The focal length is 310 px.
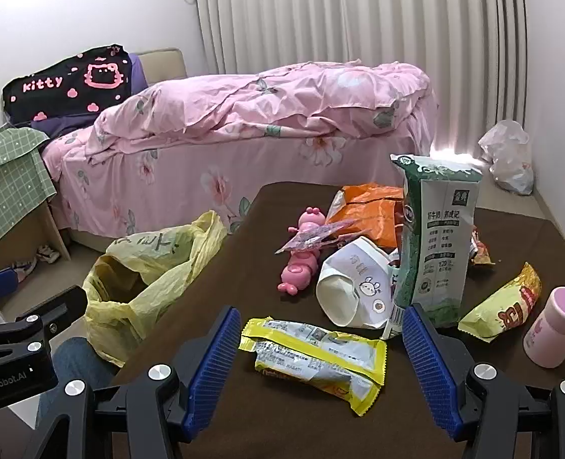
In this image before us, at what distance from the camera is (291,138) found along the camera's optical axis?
652 mm

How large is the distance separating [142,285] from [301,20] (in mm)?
2400

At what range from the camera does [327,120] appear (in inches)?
23.62

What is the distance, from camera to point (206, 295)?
337 millimetres

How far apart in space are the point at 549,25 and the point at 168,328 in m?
2.06

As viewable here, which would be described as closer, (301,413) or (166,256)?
(301,413)

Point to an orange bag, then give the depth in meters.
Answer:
[371,212], 0.400 meters

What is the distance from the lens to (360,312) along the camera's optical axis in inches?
10.32

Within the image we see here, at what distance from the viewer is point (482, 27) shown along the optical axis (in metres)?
1.49

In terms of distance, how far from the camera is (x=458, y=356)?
7.5cm

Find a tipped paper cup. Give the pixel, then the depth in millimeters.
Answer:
(356, 292), 271 millimeters

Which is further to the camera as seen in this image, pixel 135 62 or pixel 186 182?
pixel 135 62

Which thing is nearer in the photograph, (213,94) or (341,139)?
(341,139)

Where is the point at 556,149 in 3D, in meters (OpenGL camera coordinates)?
(1.393, 0.431, -1.106)

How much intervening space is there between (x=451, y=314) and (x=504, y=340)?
0.252 feet

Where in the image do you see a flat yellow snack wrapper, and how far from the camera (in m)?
[316, 355], 0.236 m

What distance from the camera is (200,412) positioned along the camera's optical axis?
0.07 meters

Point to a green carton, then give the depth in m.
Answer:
(437, 242), 0.222 m

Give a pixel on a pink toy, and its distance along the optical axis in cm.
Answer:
(301, 262), 34.0 cm

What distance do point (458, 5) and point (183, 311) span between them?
2.39 meters

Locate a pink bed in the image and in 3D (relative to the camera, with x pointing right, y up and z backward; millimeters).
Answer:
(245, 136), at (-88, 214, -700)

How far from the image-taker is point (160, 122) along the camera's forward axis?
766 millimetres

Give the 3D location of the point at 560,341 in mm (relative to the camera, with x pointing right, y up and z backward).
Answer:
(245, -103, -182)
